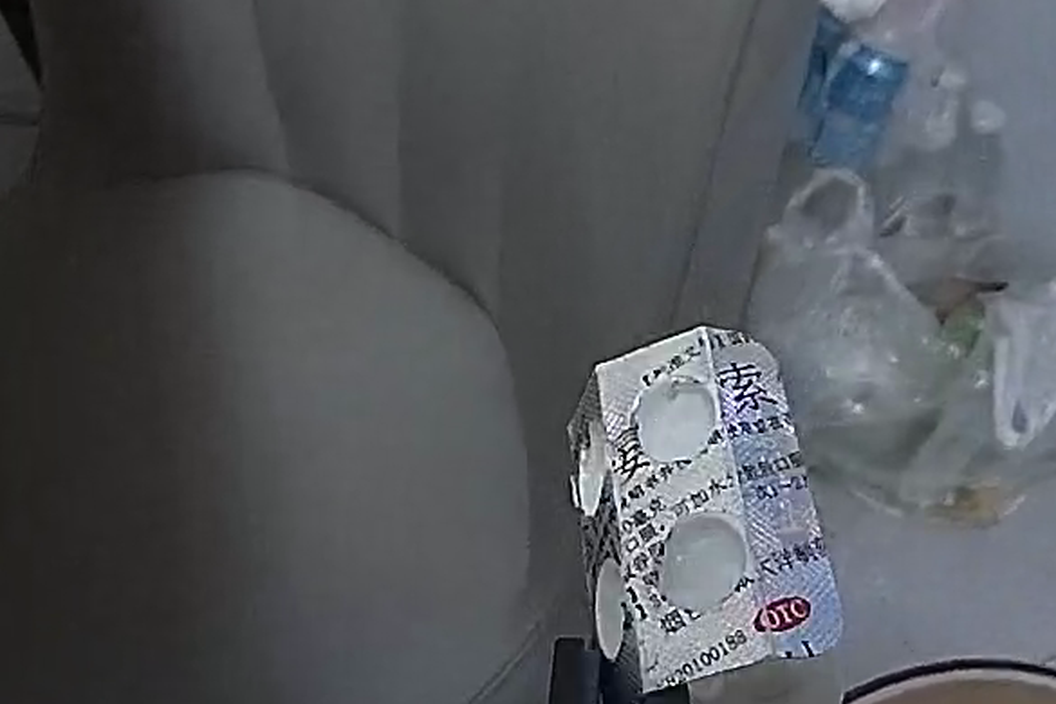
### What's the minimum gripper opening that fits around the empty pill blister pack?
0.027 m.

